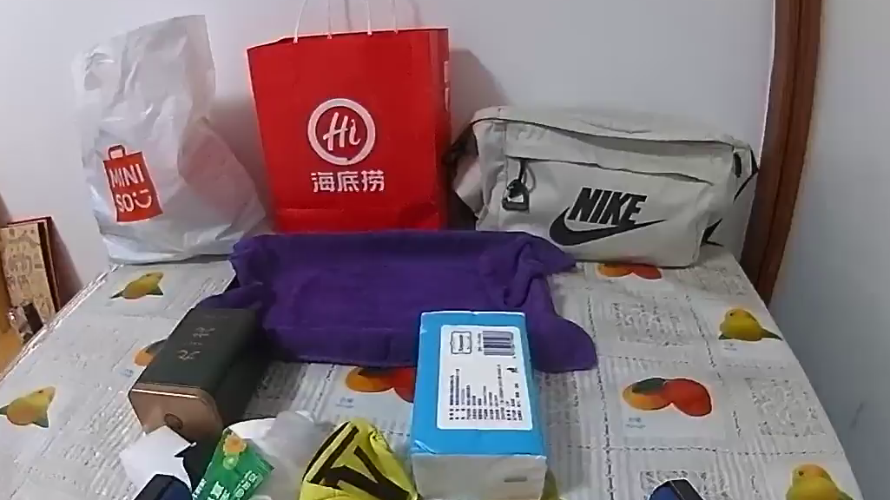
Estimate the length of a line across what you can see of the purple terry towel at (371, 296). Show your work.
True size ≈ 34.2 cm
Opposite edges: (223, 292), (551, 302)
Size in the image = √((551 − 223)² + (302 − 292)²) = 328 px
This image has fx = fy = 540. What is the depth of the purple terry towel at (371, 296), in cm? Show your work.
Depth = focal length × true size / size in the image = 540 × 34.2 / 328 = 56.3 cm
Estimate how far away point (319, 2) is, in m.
0.630
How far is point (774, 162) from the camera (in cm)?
64.3
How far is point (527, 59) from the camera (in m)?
0.651
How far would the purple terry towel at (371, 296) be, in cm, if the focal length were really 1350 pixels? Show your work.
Depth = focal length × true size / size in the image = 1350 × 34.2 / 328 = 140.8 cm
